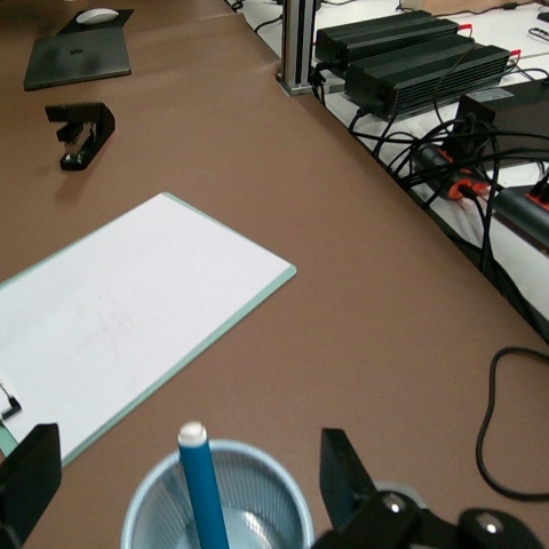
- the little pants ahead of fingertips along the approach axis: Can't see any little pants
- blue marker in view: Yes
